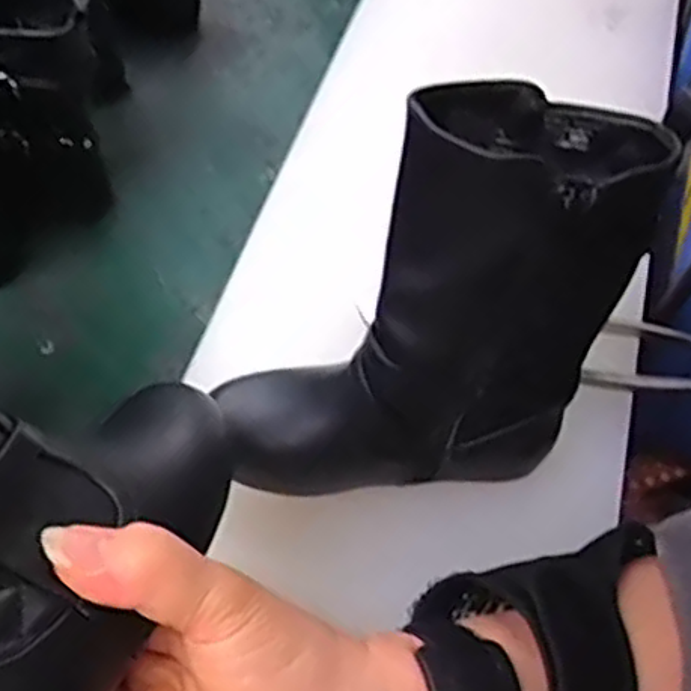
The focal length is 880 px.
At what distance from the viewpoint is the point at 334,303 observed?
1.459 feet

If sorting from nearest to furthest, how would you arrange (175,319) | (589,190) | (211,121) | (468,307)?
(589,190)
(468,307)
(175,319)
(211,121)

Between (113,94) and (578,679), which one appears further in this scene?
(113,94)

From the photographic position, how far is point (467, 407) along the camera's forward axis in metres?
0.388

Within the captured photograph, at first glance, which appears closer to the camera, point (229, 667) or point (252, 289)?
point (229, 667)

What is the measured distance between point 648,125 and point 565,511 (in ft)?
0.693

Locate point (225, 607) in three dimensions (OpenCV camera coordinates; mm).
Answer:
(-37, 80, 270)

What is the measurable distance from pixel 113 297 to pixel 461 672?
385mm

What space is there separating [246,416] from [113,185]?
301mm

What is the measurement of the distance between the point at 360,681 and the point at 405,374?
0.140m

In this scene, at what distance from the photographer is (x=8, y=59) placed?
0.506m

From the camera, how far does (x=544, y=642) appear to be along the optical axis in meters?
0.304

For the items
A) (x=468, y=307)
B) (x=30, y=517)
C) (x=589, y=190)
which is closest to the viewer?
(x=30, y=517)

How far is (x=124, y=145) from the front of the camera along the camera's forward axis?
0.680m

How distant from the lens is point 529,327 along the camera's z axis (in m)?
0.364

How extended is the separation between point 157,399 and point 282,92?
1.422 ft

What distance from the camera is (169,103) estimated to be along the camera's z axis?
72.1cm

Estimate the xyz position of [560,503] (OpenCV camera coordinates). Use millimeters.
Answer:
(114, 84, 461)

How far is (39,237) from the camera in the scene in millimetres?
618

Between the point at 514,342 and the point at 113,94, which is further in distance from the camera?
the point at 113,94

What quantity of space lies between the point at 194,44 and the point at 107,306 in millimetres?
292

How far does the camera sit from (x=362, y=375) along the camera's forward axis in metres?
0.389

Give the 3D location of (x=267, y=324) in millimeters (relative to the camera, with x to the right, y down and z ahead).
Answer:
(-42, -11, 472)
